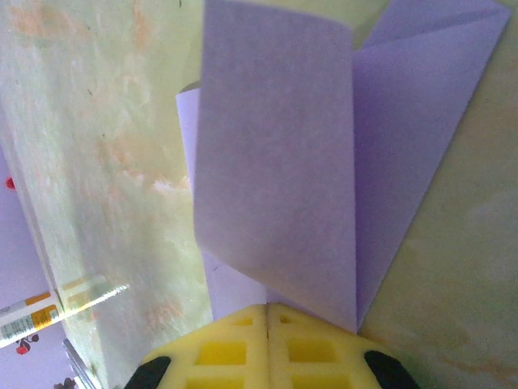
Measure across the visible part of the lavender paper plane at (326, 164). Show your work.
True size ≈ 5.9 cm
Edge pixels: (305, 307), (347, 29)
Apparent size = √((347 - 305)² + (307 - 29)²) = 281 px
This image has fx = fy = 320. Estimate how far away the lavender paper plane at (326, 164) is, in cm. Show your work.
Distance from the camera = focal length × true size / apparent size = 320 × 5.9 / 281 = 6.7 cm
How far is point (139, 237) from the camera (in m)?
0.158
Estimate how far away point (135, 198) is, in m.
0.149
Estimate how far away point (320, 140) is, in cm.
5.9
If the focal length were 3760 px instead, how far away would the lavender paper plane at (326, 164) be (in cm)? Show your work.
Distance from the camera = focal length × true size / apparent size = 3760 × 5.9 / 281 = 78.9 cm
